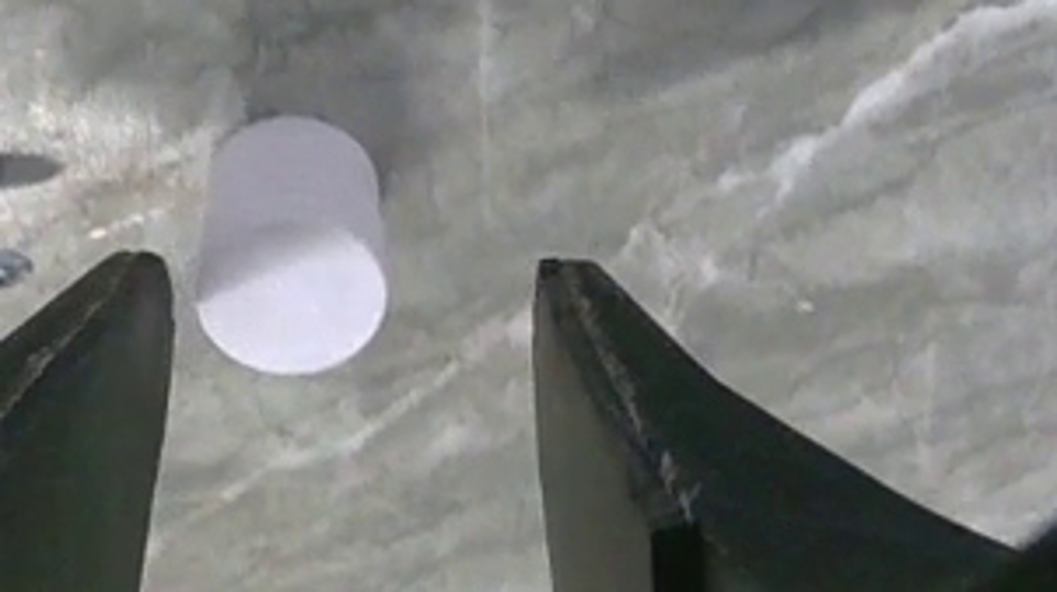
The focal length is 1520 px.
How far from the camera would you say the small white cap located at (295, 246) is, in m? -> Looks like 0.151 m.
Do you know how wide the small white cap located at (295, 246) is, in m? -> Probably around 0.019 m.
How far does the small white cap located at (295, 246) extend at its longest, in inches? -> I'd say 1.1 in.
